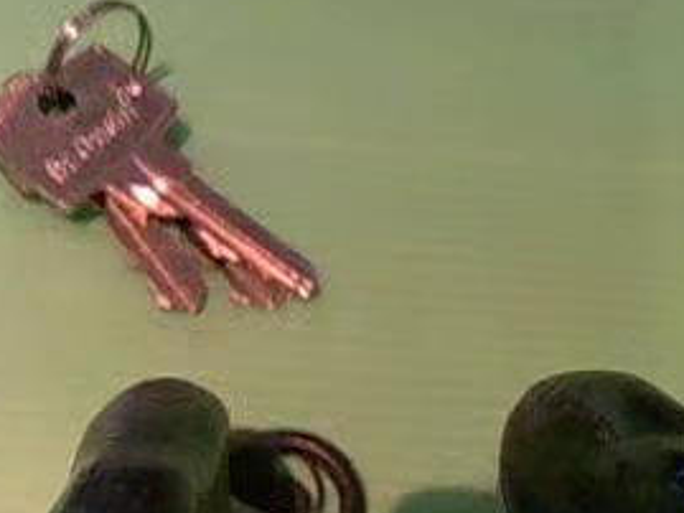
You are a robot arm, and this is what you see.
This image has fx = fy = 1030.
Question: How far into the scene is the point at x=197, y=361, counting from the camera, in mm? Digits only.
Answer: 135

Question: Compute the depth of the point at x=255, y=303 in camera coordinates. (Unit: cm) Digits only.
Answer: 14.0

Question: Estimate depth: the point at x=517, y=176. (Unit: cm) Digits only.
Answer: 15.7

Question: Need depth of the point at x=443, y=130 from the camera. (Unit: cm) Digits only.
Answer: 15.9

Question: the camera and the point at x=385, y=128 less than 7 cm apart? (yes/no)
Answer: No

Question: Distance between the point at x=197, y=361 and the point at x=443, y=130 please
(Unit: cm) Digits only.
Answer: 5.4

